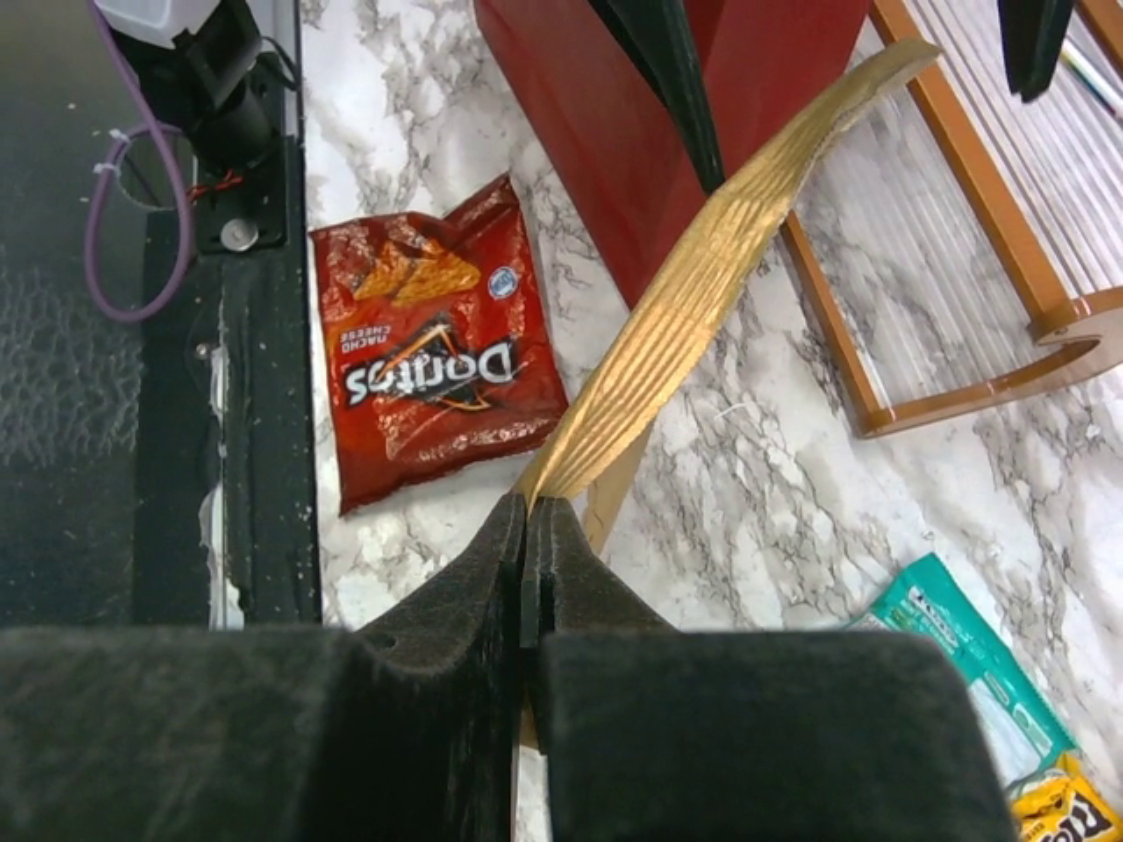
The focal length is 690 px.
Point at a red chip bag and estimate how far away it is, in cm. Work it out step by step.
Pixel: (443, 376)
Opposite edges: (328, 367), (543, 316)
Apparent size = sqrt((543 - 328)^2 + (367 - 316)^2) = 221 px
Physical size ≈ 15.9 cm
Distance from the camera = focal length * physical size / apparent size = 690 * 15.9 / 221 = 49.6 cm
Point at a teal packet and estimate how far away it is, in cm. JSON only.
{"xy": [925, 604], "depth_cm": 43.6}
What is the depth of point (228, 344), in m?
0.523
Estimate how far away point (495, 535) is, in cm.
11.6
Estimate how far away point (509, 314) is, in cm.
49.9
